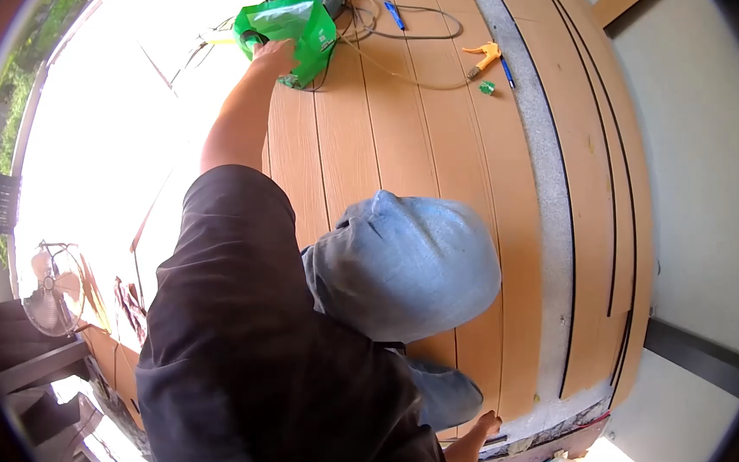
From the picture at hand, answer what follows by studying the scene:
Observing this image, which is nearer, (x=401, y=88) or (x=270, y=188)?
(x=270, y=188)

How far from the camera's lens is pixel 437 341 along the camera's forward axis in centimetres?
71.5

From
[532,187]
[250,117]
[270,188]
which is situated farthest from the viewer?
[532,187]

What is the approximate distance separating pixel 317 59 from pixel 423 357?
0.91 meters

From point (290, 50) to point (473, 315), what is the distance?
56.9 cm

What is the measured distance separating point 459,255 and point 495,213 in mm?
551

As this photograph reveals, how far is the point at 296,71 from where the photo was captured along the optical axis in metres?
0.60

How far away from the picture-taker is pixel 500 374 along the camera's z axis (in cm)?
72.2

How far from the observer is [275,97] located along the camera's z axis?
0.70m

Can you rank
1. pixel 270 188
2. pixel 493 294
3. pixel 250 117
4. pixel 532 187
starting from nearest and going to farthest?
pixel 493 294, pixel 270 188, pixel 250 117, pixel 532 187

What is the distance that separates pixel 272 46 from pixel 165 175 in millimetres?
659

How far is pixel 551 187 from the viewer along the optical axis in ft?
2.28

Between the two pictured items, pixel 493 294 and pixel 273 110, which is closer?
pixel 493 294

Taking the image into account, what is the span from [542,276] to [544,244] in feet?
0.34

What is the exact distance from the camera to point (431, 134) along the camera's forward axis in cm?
68.5

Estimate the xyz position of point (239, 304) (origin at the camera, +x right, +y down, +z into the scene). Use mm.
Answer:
(-82, 46, 149)

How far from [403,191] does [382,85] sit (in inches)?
12.59

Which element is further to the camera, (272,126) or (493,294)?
(272,126)

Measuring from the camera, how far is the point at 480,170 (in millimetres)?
682

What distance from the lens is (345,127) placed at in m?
0.69

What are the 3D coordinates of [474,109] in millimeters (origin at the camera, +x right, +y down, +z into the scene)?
(305, -355, 673)

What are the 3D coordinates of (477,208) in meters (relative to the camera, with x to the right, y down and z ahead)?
(0.296, -0.062, 0.688)

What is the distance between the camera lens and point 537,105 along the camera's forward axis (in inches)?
26.73
